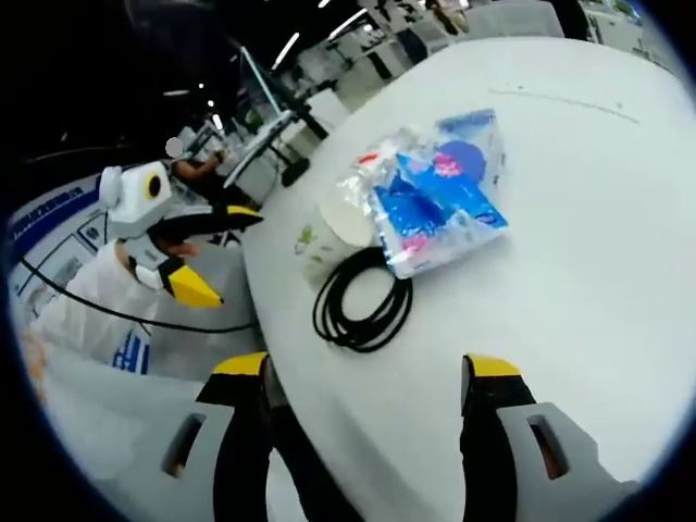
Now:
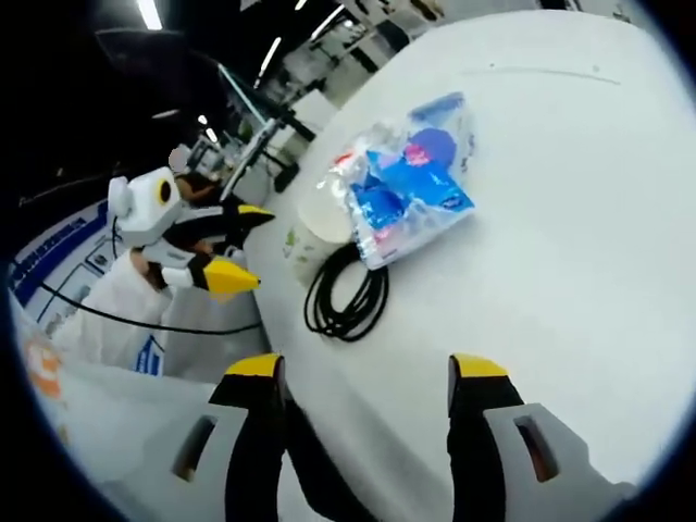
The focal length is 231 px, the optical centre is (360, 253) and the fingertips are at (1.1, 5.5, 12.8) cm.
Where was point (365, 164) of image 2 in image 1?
[394, 167]
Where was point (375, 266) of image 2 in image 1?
[405, 276]
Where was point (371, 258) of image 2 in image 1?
[400, 266]
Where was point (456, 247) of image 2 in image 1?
[486, 264]
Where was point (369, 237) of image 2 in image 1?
[397, 244]
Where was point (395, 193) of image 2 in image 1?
[432, 200]
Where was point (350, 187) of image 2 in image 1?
[374, 190]
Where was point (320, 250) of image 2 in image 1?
[338, 252]
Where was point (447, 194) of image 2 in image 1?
[481, 209]
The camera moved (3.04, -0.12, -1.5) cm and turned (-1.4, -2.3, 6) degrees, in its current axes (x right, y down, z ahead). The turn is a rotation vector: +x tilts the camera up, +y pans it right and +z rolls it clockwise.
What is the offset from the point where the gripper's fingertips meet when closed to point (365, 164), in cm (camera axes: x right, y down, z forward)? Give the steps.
Match in image 1: (394, 167)
Lens distortion: small
Without the rotation = (394, 167) rotated by (1.4, 2.3, -6) degrees = (394, 156)
Parallax in x = 394 − 365 = 29 px
Pixels from centre = 394 − 360 = 34 px
Depth = (focal length × move right − pixels from centre × move ahead) / parallax = (231 × 3.04 − 34 × (-1.5)) / 29 = (702.24 − (-51)) / 29 = 753.24 / 29 = 26.0 cm
Right of the camera ≈ 0.6 cm
Down from the camera ≈ -10.6 cm
From the fingertips = (right, down, depth) − fingertips = (0.6, -10.6, 26.0) − (1.1, 5.5, 12.8) = (-0.5, -16.1, 13.2) cm
Is that point where the fingertips would close? no
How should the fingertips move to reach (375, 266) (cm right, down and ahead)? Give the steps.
Match in image 1: (405, 276)
Lens distortion: small
Without the rotation = (405, 276) rotated by (1.4, 2.3, -6) degrees = (416, 265)
Parallax in x = 416 − 375 = 41 px
Pixels from centre = 416 − 360 = 56 px
Depth = (focal length × move right − pixels from centre × move ahead) / parallax = (231 × 3.04 − 56 × (-1.5)) / 41 = (702.24 − (-84)) / 41 = 786.24 / 41 = 19.2 cm
Right of the camera = (x − centre x) × depth / focal length = (375 − 360) × 19.2 / 231 = 1.2 cm
Down from the camera = (y − centre y) × depth / focal length = (266 − 253) × 19.2 / 231 = 1.1 cm
From the fingertips = (right, down, depth) − fingertips = (1.2, 1.1, 19.2) − (1.1, 5.5, 12.8) = (0.1, -4.4, 6.4) cm
Is that point where the fingertips would close? no
